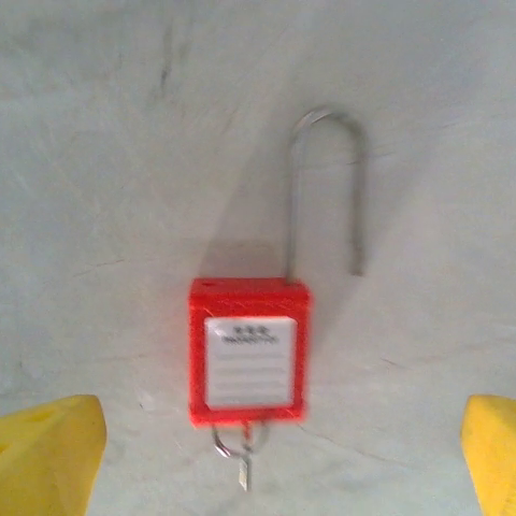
Question: Going from the top of the image toward the bottom, which do you get to later: the small key at pixel x=239, y=452 or the red padlock at pixel x=248, y=349?
Answer: The small key.

Question: If this picture were rotated 90 degrees clockwise, which of the red padlock at pixel x=248, y=349 or the small key at pixel x=239, y=452 would be further left?
Answer: The small key.

